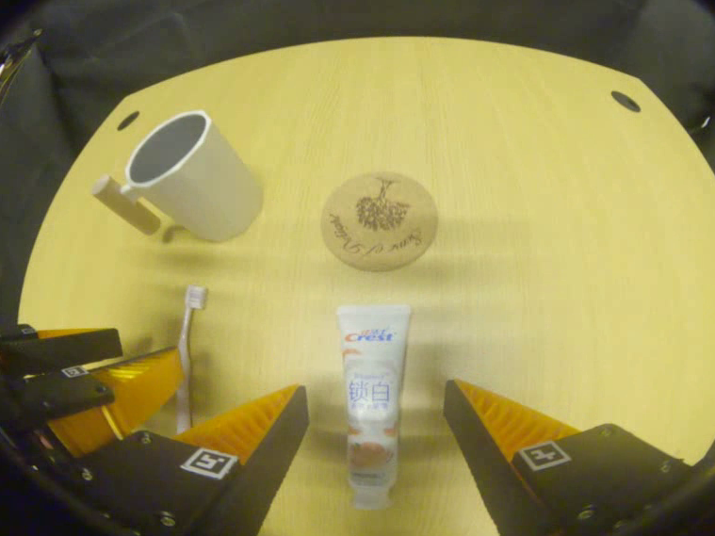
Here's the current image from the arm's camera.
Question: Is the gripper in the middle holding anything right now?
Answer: No, its jaws are open on either side of the toothpaste tube without gripping it.

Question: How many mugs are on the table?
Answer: Just one

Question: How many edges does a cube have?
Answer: 12 edges

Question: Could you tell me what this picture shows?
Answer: A pale wooden table holds a white mug with a wooden-looking handle, a round cork coaster, a toothbrush and a tube of Crest toothpaste, with black and orange gripper fingers at the bottom.

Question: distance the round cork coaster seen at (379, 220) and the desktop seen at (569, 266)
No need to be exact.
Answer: 158 millimeters

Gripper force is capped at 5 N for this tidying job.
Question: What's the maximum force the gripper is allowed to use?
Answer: 5 N

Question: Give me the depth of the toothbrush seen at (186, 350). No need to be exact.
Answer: 210 millimeters

